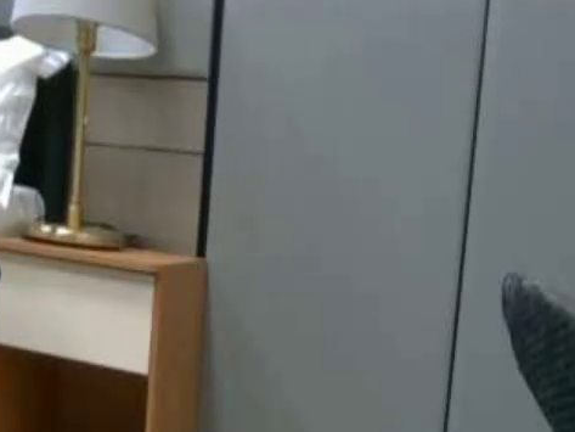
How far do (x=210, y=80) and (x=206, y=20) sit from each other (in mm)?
97

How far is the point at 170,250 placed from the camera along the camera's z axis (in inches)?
51.74

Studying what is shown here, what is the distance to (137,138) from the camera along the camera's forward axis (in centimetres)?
133.1

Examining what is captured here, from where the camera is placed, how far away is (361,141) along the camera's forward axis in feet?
4.104

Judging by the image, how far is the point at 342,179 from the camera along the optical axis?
4.126 feet

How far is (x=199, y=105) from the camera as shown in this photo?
4.281 ft

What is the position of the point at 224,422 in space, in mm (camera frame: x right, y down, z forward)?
(-143, 346, 1292)

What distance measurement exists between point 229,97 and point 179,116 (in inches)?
4.51

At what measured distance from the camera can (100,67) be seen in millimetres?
1349

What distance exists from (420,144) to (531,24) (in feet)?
0.816

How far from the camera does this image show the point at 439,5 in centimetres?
122.7

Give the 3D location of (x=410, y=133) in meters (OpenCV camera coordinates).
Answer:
(0.235, -0.118, 1.233)

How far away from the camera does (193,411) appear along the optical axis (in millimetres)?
1281

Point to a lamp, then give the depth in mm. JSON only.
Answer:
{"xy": [84, 45], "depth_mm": 1187}

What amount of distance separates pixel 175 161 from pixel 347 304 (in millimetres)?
440
